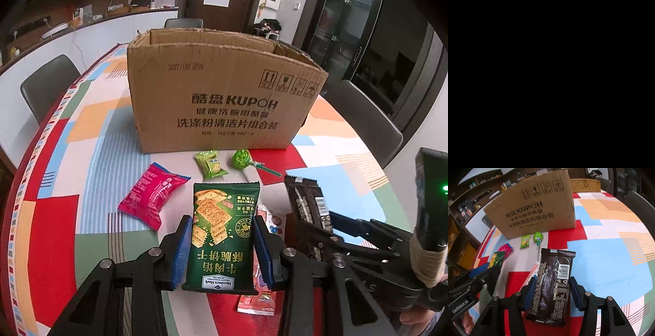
farther-by the spot at pixel (x=492, y=251) vs the dark brown snack bar near (x=554, y=284)	14.7 centimeters.
farther-by the spot at pixel (x=490, y=241) vs the spot at pixel (x=558, y=277)	19.5 centimeters.
farther-by the spot at pixel (x=525, y=217) vs the spot at pixel (x=577, y=273)	2.9 centimeters.
farther-by the spot at pixel (x=544, y=216) vs the spot at pixel (x=537, y=296)	6.1 centimeters.
the spot at pixel (x=537, y=296) ↔ the dark brown snack bar near (x=554, y=284) distance	3.0 centimeters.
